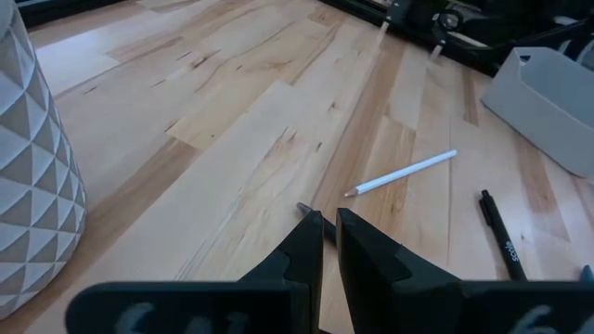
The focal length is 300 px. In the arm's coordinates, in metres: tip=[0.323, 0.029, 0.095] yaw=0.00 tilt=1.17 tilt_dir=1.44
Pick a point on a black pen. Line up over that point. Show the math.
Black pen: at (489, 210)
Where the gripper would land: (267, 321)
Error right in the picture ≈ 0.209 m
Error up in the picture ≈ 0.118 m
Picture right, in the arm's axes = (cos(yaw), sin(yaw)) = (cos(0.00), sin(0.00)) = (1.000, 0.000)
Picture up, in the arm's axes = (-sin(yaw), cos(yaw)) = (0.000, 1.000)
Move = error right × picture right + error up × picture up = 0.209 × (1.000, 0.000) + 0.118 × (0.000, 1.000) = (0.209, 0.118) m
Goal = tip + move = (0.323, 0.029) + (0.209, 0.118) = (0.532, 0.147) m
Length of the move = √(0.209² + 0.118²) = 0.240 m
Already lined up (within 0.02 m)? 0.240 ≥ 0.02, so no
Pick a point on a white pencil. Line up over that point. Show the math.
White pencil: at (406, 171)
Where the gripper would land: (267, 321)
Error right in the picture ≈ 0.128 m
Error up in the picture ≈ 0.151 m
Picture right, in the arm's axes = (cos(yaw), sin(yaw)) = (cos(0.00), sin(0.00)) = (1.000, 0.000)
Picture up, in the arm's axes = (-sin(yaw), cos(yaw)) = (0.000, 1.000)
Move = error right × picture right + error up × picture up = 0.128 × (1.000, 0.000) + 0.151 × (0.000, 1.000) = (0.128, 0.151) m
Goal = tip + move = (0.323, 0.029) + (0.128, 0.151) = (0.451, 0.180) m
Length of the move = √(0.128² + 0.151²) = 0.198 m
Already lined up (within 0.02 m)? 0.198 ≥ 0.02, so no
